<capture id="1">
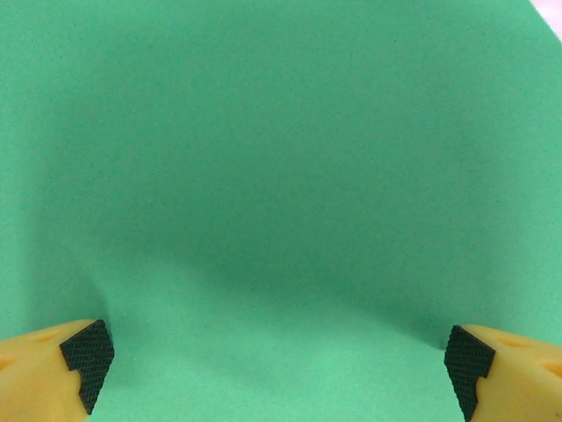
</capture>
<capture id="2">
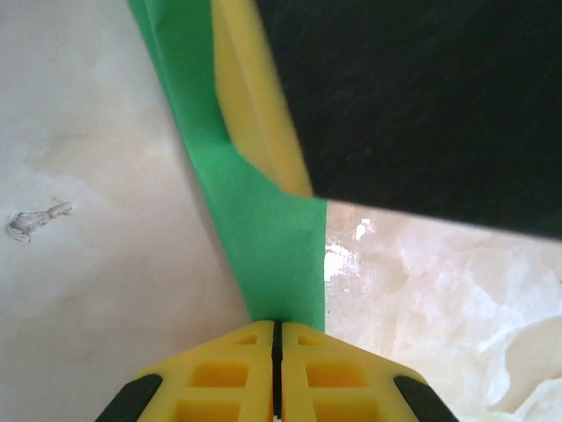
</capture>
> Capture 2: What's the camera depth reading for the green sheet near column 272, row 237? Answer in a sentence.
The green sheet near column 272, row 237 sits about 9.2 centimeters away.
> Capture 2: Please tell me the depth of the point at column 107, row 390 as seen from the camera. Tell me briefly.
8.5 centimeters.
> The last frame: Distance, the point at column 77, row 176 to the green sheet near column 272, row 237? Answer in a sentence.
I'd say 4.9 centimeters.
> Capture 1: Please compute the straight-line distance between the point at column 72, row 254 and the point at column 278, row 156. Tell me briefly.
Approximately 6.2 centimeters.
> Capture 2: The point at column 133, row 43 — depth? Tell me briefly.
Close to 8.1 centimeters.
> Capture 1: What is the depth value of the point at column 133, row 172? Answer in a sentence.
The depth is 9.2 centimeters.
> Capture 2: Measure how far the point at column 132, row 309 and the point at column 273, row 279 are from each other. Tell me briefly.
roughly 3.6 centimeters
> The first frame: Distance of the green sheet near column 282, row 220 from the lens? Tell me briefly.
9.4 centimeters or so.
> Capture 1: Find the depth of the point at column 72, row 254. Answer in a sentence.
I'd say 9.3 centimeters.
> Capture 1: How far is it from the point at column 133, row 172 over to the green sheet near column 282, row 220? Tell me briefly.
4.2 centimeters or so.
